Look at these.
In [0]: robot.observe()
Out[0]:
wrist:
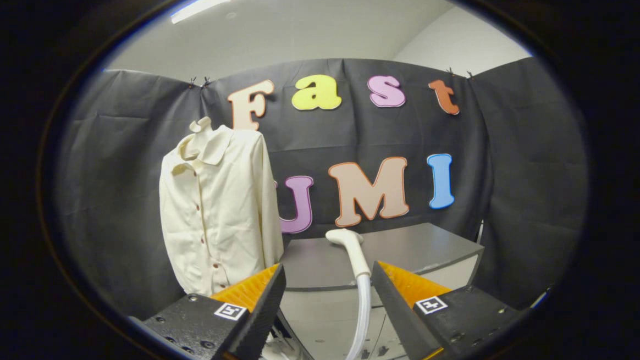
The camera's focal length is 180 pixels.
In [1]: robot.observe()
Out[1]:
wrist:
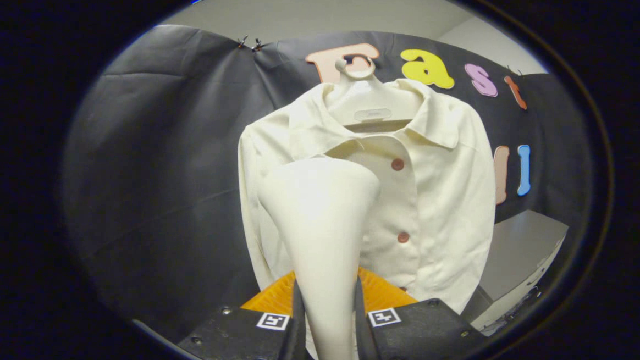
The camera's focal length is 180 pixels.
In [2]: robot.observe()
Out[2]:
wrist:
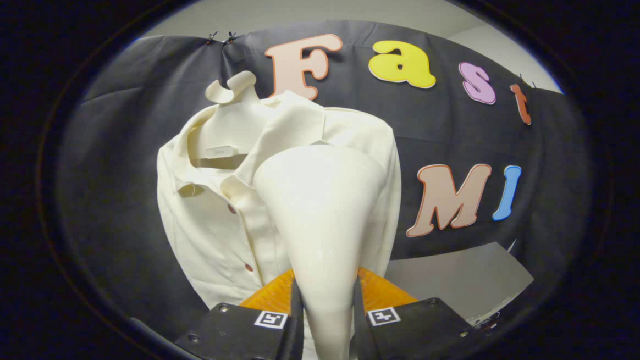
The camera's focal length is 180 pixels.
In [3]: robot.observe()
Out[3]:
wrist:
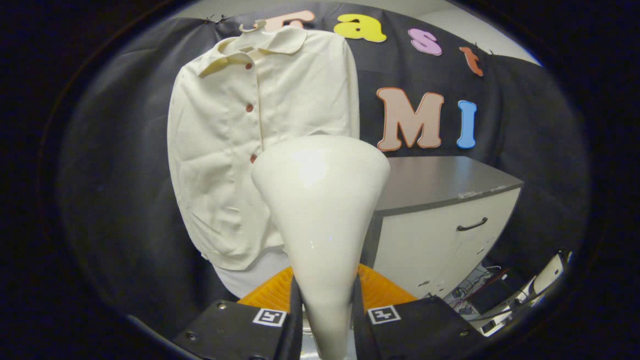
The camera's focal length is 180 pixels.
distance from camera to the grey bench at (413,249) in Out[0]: 0.354m
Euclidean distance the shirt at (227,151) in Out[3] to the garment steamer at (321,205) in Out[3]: 0.238m
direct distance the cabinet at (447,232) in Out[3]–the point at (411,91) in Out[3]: 0.617m
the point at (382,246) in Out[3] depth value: 0.255m
